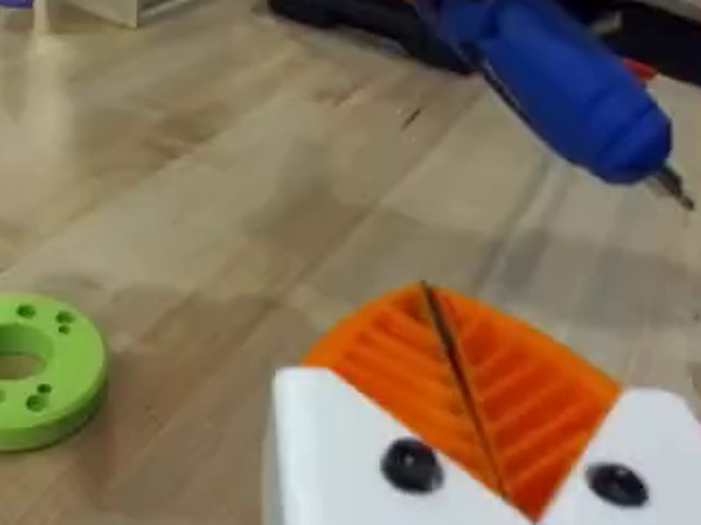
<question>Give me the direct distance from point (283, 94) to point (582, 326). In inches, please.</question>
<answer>Somewhere around 12.8in.</answer>
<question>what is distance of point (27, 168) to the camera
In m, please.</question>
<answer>I'd say 0.506m.</answer>
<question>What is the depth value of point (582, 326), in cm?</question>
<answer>Point (582, 326) sits about 50.5cm away.</answer>
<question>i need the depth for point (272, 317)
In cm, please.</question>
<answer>The depth is 44.1cm.</answer>
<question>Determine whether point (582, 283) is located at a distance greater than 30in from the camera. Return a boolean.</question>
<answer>False</answer>
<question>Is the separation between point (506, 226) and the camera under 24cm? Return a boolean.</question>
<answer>False</answer>
